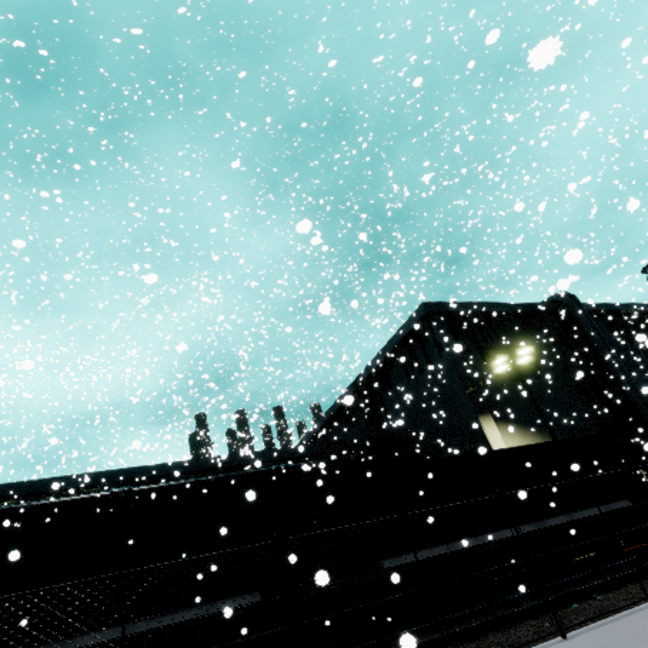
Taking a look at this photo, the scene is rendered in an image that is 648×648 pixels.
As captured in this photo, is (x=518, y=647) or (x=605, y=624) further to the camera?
(x=605, y=624)

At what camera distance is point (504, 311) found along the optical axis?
1280 inches

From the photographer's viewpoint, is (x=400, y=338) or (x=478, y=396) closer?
(x=478, y=396)

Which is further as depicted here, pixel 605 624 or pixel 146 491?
pixel 146 491

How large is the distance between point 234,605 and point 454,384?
20839 millimetres

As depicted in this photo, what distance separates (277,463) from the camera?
3096 cm

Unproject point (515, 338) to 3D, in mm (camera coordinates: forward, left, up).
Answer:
(32631, -12958, -1319)

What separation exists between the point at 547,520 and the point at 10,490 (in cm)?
2601

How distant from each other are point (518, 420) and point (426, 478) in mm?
16612

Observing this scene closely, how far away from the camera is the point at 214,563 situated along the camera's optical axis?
409 inches

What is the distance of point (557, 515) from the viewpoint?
49.0ft

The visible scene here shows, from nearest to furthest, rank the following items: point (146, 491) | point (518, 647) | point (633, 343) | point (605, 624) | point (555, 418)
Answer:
point (518, 647), point (605, 624), point (146, 491), point (555, 418), point (633, 343)

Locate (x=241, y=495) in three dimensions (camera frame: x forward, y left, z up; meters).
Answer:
(11.58, 2.20, -4.60)

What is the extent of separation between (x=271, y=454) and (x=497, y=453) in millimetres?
18155

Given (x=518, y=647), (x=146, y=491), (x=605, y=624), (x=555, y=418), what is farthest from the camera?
(x=555, y=418)

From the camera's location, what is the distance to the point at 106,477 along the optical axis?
25568 millimetres

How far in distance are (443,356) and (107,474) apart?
2161 cm

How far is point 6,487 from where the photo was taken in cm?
2330

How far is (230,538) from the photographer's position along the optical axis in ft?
35.7

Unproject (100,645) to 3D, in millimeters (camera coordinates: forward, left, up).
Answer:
(8533, 4569, -6611)

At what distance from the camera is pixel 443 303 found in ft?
99.7

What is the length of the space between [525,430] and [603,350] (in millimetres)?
9313

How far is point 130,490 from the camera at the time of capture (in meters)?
25.1
